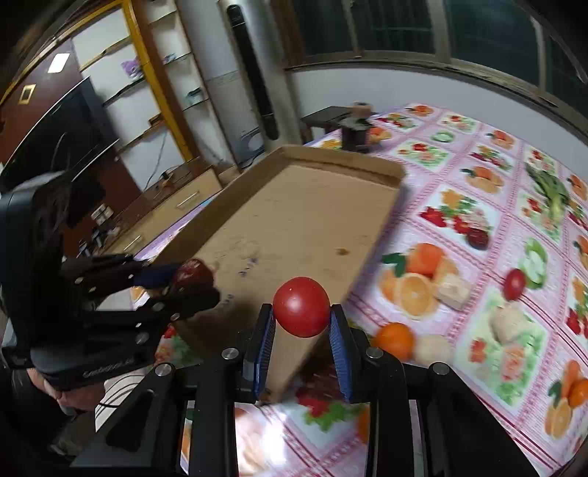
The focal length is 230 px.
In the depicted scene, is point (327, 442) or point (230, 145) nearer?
point (327, 442)

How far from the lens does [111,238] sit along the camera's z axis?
4.247ft

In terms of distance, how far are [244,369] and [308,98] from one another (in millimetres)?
2161

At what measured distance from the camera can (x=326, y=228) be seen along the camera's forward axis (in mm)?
259

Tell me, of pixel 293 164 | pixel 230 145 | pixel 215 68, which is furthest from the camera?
pixel 230 145

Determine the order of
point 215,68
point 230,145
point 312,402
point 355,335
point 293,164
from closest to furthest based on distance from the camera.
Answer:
point 355,335 → point 312,402 → point 293,164 → point 215,68 → point 230,145

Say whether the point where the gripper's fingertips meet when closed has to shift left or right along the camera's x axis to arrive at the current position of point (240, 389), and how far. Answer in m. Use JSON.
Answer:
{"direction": "left", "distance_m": 0.021}

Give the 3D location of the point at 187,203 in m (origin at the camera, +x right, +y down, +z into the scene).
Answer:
(-0.892, -0.383, 1.607)

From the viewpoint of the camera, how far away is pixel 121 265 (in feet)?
0.462

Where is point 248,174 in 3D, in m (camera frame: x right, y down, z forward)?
(-0.076, -0.116, 0.315)

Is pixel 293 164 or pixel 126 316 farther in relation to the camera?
pixel 293 164

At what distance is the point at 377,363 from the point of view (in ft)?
0.236

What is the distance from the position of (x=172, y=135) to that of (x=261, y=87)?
864mm

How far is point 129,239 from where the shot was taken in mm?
1376

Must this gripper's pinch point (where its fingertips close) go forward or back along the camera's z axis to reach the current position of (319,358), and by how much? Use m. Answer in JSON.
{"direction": "forward", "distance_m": 0.042}

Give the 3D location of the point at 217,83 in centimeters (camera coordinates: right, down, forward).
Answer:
(-74.7, -152.8, 152.6)

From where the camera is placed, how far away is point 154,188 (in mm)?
1648

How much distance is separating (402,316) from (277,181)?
0.264 meters

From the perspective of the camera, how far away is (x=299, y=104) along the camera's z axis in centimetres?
182.7

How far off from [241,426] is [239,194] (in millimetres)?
286

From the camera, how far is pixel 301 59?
1.444m

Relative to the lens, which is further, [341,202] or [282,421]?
[341,202]

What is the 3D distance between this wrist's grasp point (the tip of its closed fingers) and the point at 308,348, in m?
0.034

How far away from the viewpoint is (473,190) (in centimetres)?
25.5

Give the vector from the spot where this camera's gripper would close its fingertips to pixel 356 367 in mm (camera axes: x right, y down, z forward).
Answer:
(19, 5, -57)

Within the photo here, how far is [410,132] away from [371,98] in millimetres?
1210

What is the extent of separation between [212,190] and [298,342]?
177.4cm
